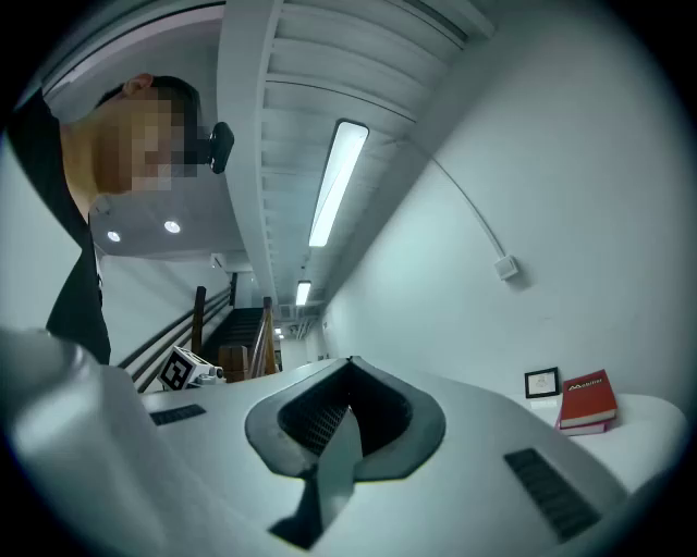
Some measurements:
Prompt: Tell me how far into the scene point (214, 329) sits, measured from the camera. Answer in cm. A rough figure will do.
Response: 300 centimeters

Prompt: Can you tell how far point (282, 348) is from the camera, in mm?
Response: 4549 millimeters

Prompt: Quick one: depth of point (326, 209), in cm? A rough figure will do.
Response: 126 centimeters

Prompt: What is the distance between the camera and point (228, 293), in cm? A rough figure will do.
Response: 395 centimeters

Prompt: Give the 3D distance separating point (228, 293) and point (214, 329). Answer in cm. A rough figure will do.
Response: 123 centimeters

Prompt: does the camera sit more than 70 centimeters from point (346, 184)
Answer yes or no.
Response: yes

